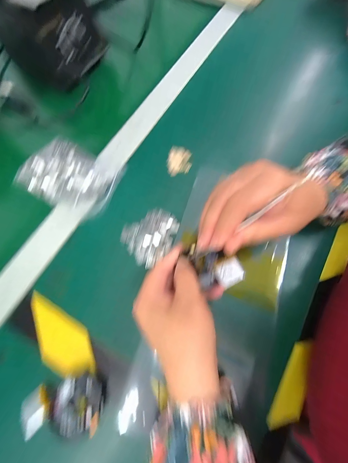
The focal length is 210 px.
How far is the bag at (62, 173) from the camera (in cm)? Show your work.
Edge pixels: (27, 159), (109, 199)
Physical size ≈ 12.5 cm
Apparent size = √((109 − 27)² + (199 − 159)²) = 91 px
Distance = focal length × physical size / apparent size = 210 × 12.5 / 91 = 28.8 cm
